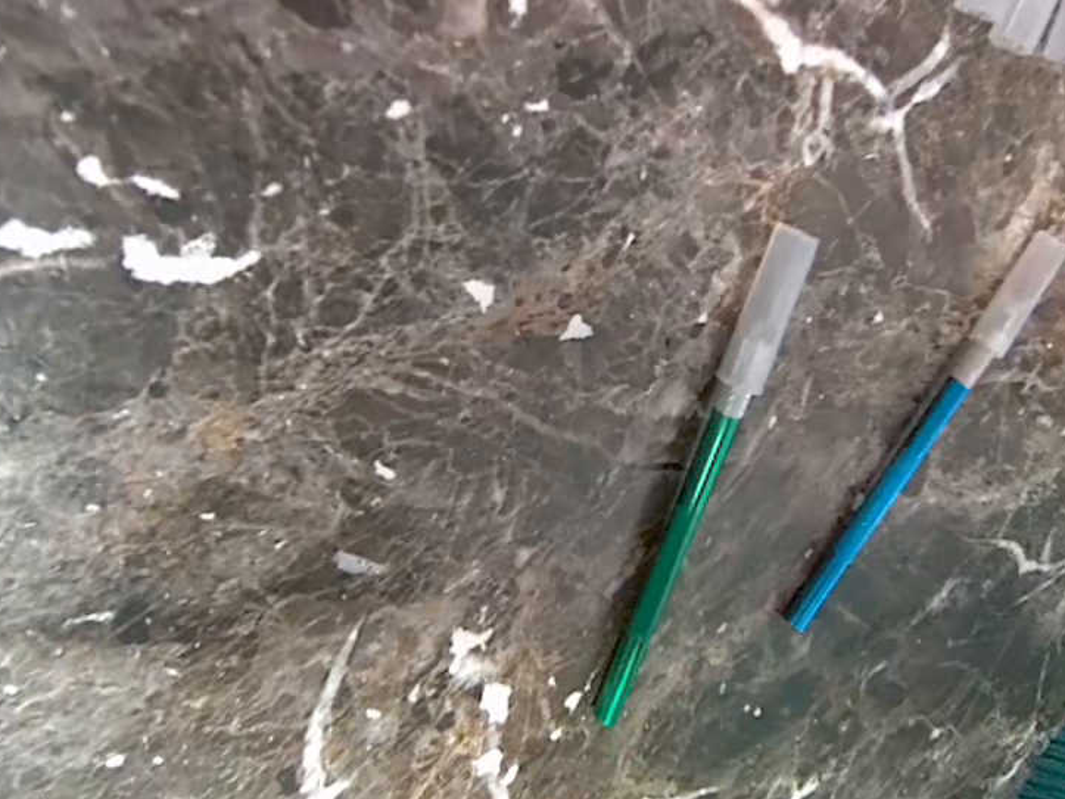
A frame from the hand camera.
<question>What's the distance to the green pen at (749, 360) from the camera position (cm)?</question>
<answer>25.1 centimetres</answer>
